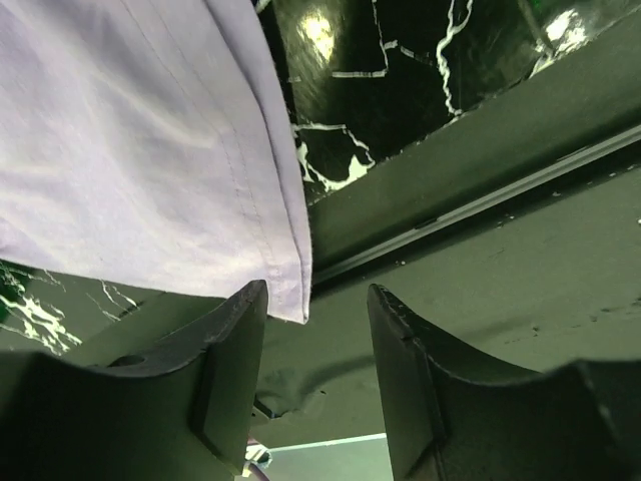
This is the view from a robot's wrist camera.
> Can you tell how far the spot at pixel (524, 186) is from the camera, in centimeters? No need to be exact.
14
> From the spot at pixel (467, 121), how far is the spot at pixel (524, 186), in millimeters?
32
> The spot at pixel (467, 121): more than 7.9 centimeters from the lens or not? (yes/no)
Yes
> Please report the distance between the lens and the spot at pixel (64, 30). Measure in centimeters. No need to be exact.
13
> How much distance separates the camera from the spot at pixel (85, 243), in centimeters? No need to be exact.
21
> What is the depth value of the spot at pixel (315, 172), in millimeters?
151
